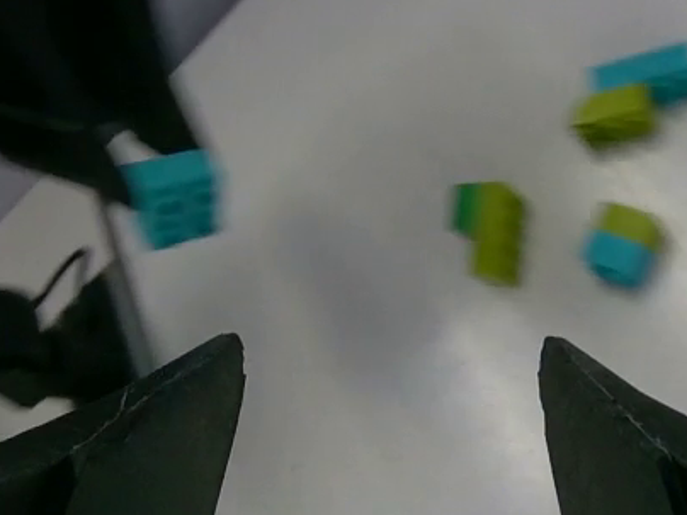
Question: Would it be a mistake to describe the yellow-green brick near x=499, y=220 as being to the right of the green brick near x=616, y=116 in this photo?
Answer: Yes

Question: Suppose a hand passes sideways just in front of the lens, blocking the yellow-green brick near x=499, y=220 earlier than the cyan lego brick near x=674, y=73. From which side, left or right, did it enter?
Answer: Left

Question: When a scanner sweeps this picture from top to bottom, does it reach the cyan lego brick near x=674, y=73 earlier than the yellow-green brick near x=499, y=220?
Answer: Yes

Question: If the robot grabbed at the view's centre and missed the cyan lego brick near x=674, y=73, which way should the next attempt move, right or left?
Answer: Right

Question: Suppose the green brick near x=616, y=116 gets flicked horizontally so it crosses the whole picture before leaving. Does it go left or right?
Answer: Left

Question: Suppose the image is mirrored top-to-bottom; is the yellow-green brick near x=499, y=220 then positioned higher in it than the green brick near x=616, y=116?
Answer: Yes

